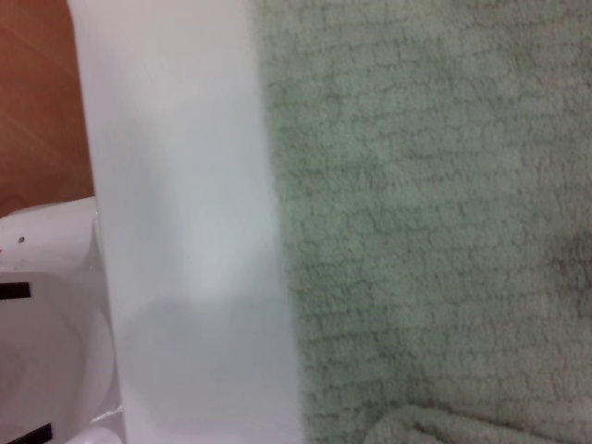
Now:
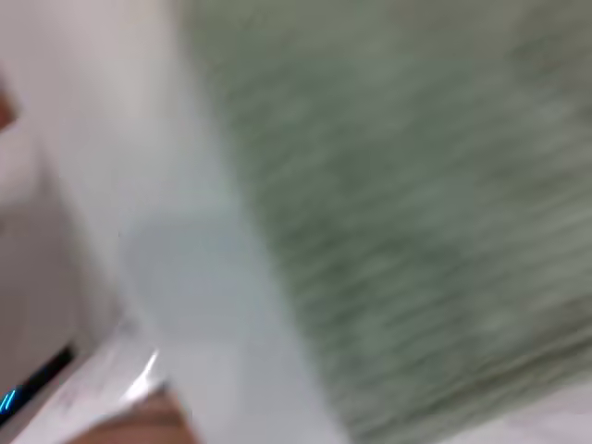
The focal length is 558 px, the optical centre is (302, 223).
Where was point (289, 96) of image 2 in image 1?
[360, 341]
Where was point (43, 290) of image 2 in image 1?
[39, 370]
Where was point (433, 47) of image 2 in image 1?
[513, 349]
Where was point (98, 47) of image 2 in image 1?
[201, 232]
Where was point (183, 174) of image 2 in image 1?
[231, 372]
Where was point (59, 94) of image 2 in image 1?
[149, 258]
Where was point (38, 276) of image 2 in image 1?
[41, 354]
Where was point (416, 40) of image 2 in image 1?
[498, 336]
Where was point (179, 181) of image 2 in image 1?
[224, 378]
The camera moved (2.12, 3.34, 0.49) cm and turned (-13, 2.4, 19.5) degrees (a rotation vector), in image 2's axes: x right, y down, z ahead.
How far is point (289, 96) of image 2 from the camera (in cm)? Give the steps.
In image 1: (360, 341)
Lens distortion: small
Corrected for the turn = (360, 341) rotated by (13, -2.4, -19.5) degrees = (350, 193)
Disparity in y = 193 - 96 = 97 px
Pixels from centre = 193 - 223 = -30 px
Depth = (focal length * move down - pixels from centre * move ahead) / disparity = (558 * 3.34 - (-30) * 0.49) / 97 = (1863.72 - (-14.7)) / 97 = 1878.42 / 97 = 19.4 cm
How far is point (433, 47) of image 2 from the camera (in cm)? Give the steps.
In image 1: (513, 349)
Lens distortion: small
Corrected for the turn = (513, 349) rotated by (13, -2.4, -19.5) degrees = (493, 151)
Disparity in y = 151 - 47 = 104 px
Pixels from centre = 151 - 223 = -72 px
Depth = (focal length * move down - pixels from centre * move ahead) / disparity = (558 * 3.34 - (-72) * 0.49) / 104 = (1863.72 - (-35.28)) / 104 = 1899 / 104 = 18.3 cm
